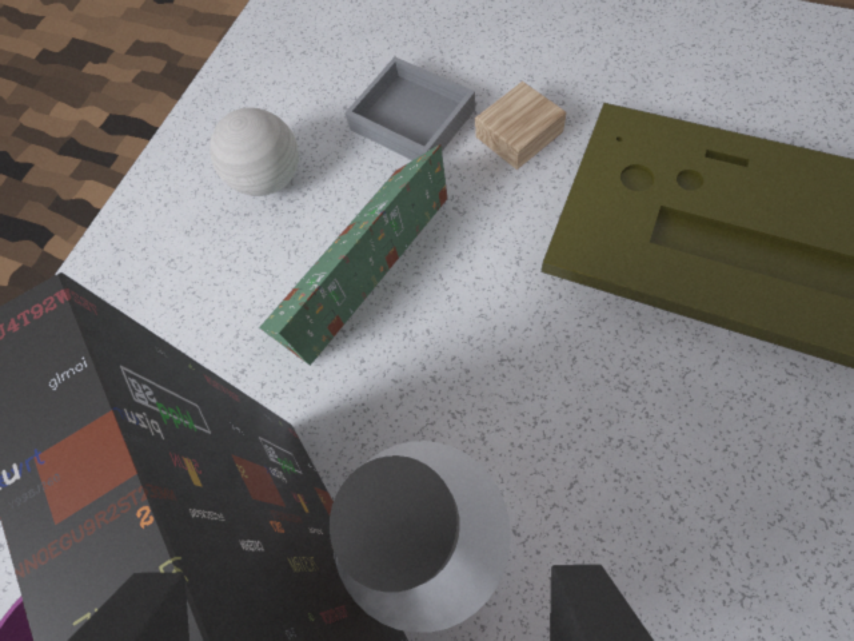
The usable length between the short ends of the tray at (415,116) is 6.3cm.
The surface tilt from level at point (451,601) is 66°.
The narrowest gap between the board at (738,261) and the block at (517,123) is 2.0cm.
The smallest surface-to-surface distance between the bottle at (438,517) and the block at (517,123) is 21.0cm.
